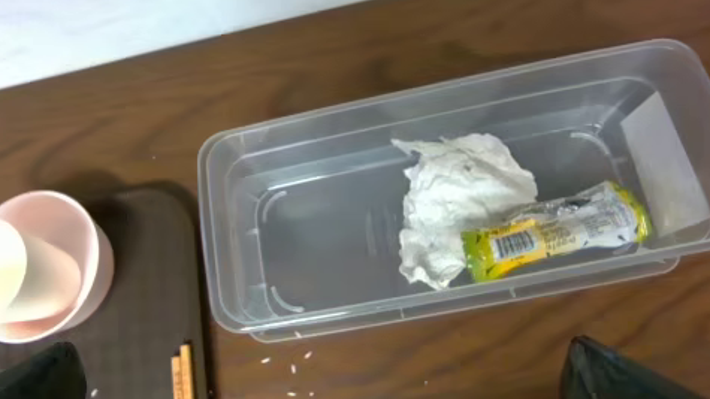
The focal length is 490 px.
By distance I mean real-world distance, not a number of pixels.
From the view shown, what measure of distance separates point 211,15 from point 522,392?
409 mm

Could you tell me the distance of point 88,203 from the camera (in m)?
0.418

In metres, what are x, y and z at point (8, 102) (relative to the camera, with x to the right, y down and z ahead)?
(-0.352, -0.099, 0.461)

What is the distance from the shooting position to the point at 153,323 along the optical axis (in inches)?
15.09

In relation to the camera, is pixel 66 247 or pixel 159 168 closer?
pixel 66 247

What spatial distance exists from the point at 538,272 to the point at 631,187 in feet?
0.354

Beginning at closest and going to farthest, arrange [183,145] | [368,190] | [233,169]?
[233,169]
[368,190]
[183,145]

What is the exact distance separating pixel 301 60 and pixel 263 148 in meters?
0.143

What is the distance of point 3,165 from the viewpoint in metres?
0.440

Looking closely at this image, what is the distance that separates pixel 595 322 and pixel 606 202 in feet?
0.287

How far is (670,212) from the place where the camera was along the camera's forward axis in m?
0.354

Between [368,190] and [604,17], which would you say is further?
[604,17]

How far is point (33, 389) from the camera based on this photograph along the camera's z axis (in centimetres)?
7.5

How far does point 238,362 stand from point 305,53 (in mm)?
281

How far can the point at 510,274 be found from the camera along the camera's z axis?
37.0 centimetres

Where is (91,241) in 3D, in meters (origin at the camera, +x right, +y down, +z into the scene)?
(-0.209, 0.033, 0.367)

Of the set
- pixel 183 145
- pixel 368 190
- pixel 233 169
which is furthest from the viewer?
pixel 183 145

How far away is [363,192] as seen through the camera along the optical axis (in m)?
0.404

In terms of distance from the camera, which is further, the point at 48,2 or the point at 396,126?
the point at 48,2

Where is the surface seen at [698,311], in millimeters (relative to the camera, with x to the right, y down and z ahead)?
(245, 80, 366)

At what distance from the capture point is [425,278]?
14.60 inches

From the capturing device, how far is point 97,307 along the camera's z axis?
383mm

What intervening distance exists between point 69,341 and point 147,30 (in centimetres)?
28.7
